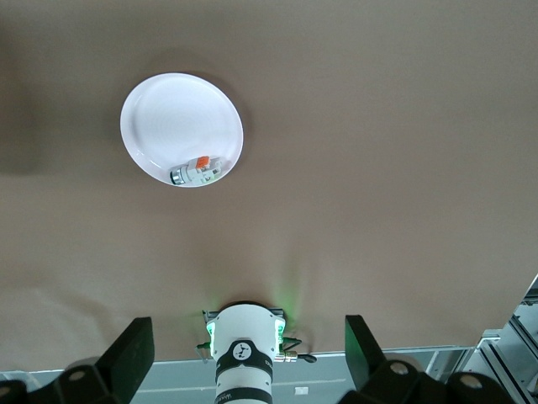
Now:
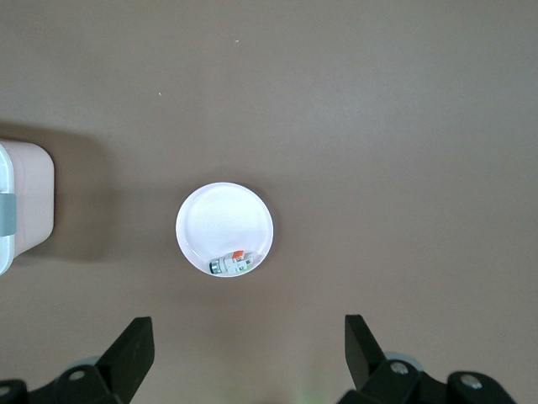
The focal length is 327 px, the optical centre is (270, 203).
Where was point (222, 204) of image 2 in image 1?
[176, 100]
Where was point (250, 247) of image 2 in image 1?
[217, 151]
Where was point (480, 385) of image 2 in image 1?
on the gripper
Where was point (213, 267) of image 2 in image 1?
[175, 177]
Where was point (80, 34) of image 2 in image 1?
out of view
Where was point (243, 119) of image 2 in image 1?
out of view
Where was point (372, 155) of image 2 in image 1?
[371, 29]
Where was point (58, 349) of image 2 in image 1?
[21, 262]
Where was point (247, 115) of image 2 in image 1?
out of view
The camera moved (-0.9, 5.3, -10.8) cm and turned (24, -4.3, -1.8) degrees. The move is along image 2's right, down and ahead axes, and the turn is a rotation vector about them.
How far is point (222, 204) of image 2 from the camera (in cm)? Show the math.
Match in image 1: (176, 100)
Lens distortion: small
With the camera's turn undone = (176, 100) rotated by (-24, 4.3, 1.8) degrees = (207, 239)
Disparity in y = 239 - 204 = 35 px
Pixels from centre = 239 - 203 = 36 px
Depth = (focal length × move down - pixels from centre × move ahead) / disparity = (327 × 5.3 - 36 × (-10.8)) / 35 = (1733.1 - (-388.8)) / 35 = 2121.9 / 35 = 60.6 cm
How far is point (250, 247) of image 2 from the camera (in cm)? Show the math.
Match in image 1: (217, 151)
Lens distortion: small
With the camera's turn undone = (217, 151) rotated by (-24, 4.3, 1.8) degrees = (241, 289)
Disparity in y = 289 - 247 = 42 px
Pixels from centre = 289 - 203 = 86 px
Depth = (focal length × move down - pixels from centre × move ahead) / disparity = (327 × 5.3 - 86 × (-10.8)) / 42 = (1733.1 - (-928.8)) / 42 = 2661.9 / 42 = 63.4 cm
